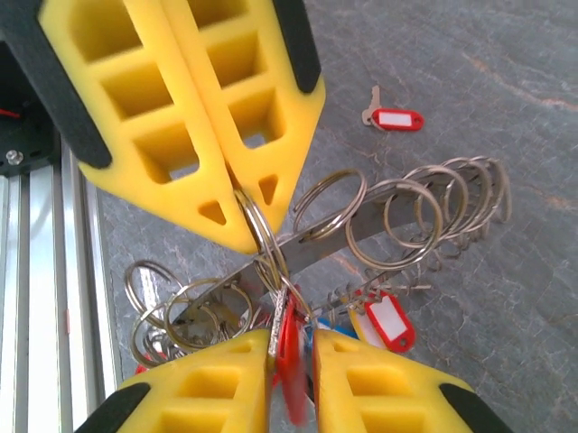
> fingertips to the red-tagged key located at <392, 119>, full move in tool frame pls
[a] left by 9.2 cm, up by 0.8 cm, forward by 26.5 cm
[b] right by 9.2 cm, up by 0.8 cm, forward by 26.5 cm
b
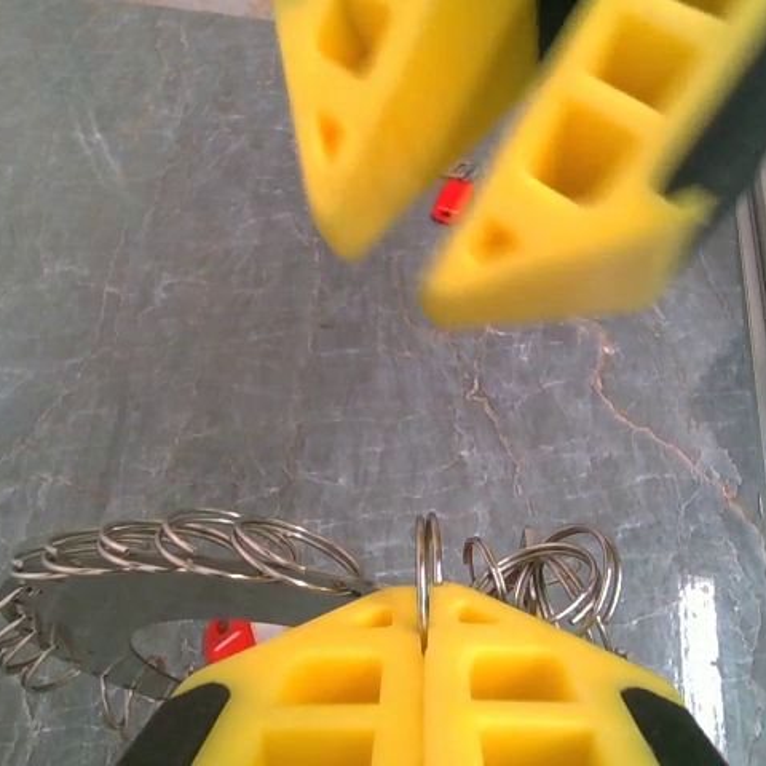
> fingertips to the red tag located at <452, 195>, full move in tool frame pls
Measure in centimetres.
right by 1.8 cm, up by 0.3 cm, forward by 36.4 cm
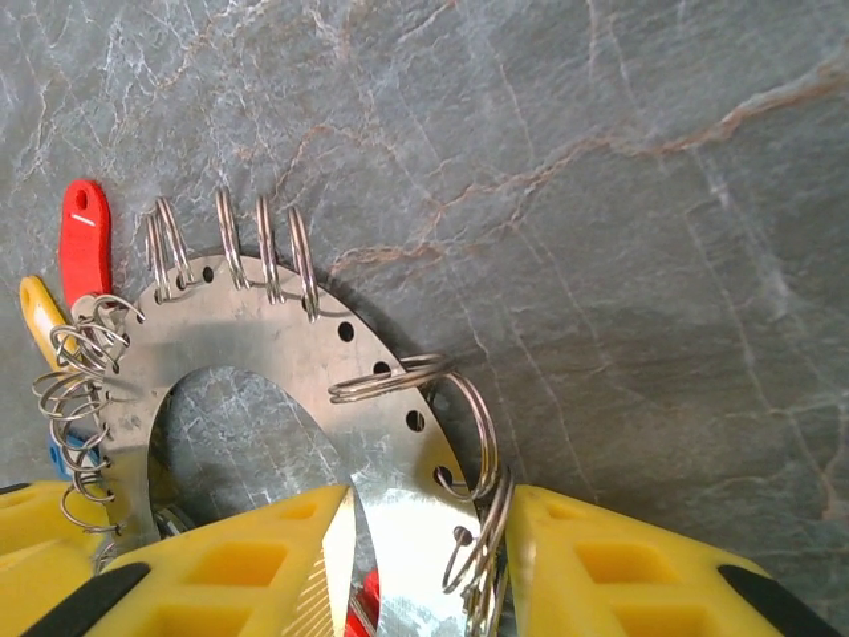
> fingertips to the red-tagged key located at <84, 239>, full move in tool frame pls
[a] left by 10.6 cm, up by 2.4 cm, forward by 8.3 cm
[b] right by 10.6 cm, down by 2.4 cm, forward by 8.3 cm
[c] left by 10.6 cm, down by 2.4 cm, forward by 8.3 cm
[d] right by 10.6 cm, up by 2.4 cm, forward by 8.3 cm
a
